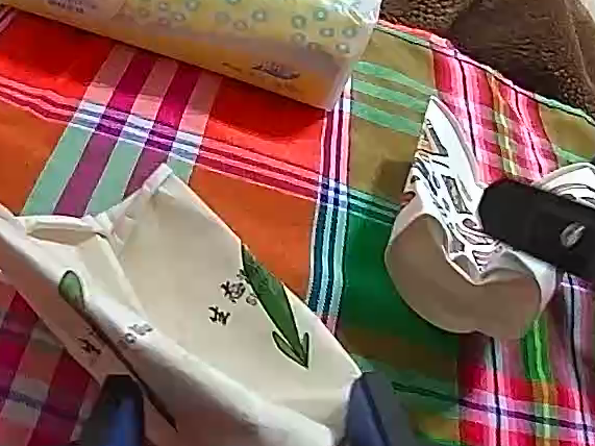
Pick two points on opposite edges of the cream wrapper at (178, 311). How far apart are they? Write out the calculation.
Actual size ≈ 3.9 cm
Edges: (98, 380), (249, 251)
Size in the image = √((249 − 98)² + (380 − 251)²) = 199 px
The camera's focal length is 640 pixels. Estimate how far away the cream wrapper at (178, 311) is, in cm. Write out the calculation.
Distance from the camera = focal length × actual size ÷ size in the image = 640 × 3.9 ÷ 199 = 12.5 cm
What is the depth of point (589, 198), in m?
0.188
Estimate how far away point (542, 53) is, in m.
0.406
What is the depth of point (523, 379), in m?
0.187
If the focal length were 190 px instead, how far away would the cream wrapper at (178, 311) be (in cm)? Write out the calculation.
Distance from the camera = focal length × actual size ÷ size in the image = 190 × 3.9 ÷ 199 = 3.7 cm
